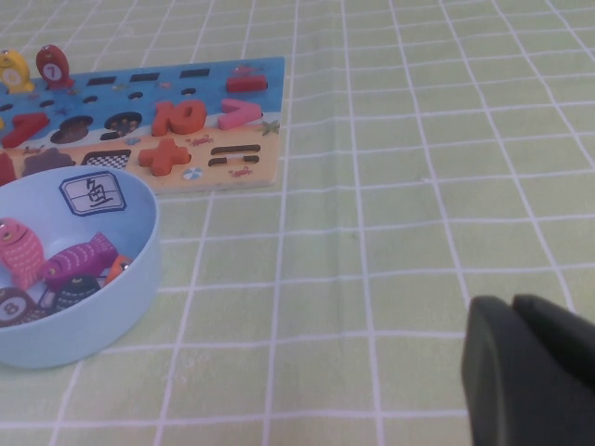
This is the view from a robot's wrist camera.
**Which is farther out, the spot at pixel (268, 85) or the spot at pixel (183, 173)?**
The spot at pixel (268, 85).

**Along the viewing direction, how far away is the spot at pixel (544, 212)? I need it in mm.**
322 mm.

**How far is the spot at pixel (380, 337) from the spot at pixel (183, 173)? I need it in mm.**
190 mm.

**I need to know which of the spot at pixel (380, 337) and the spot at pixel (30, 107) is farther from the camera.**
The spot at pixel (30, 107).

**Let me know the depth of the spot at pixel (452, 169). I need it in mm.**
361 mm.

**Determine the distance from the spot at pixel (30, 107) to the spot at pixel (452, 169). I need it in mm.**
348 mm.

